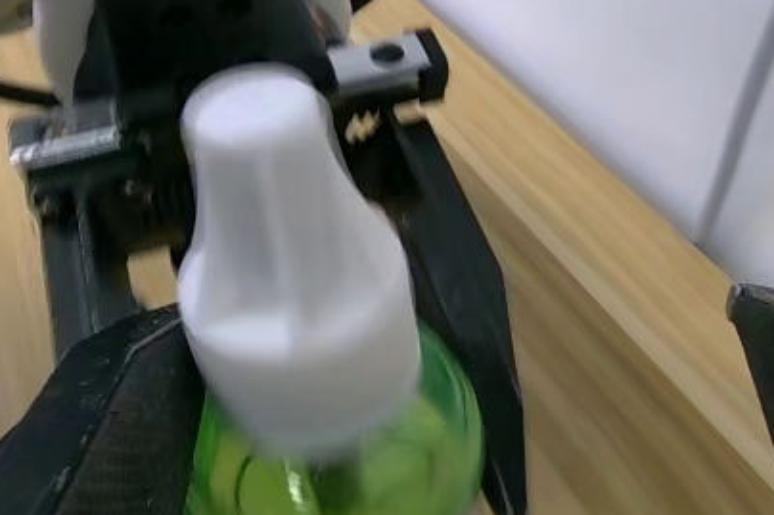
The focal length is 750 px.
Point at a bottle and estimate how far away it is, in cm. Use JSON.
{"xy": [341, 437], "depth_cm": 9.0}
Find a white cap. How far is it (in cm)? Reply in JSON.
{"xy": [294, 284], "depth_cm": 7.9}
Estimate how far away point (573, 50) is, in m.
0.38
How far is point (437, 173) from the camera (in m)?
0.14
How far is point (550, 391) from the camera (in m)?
0.27
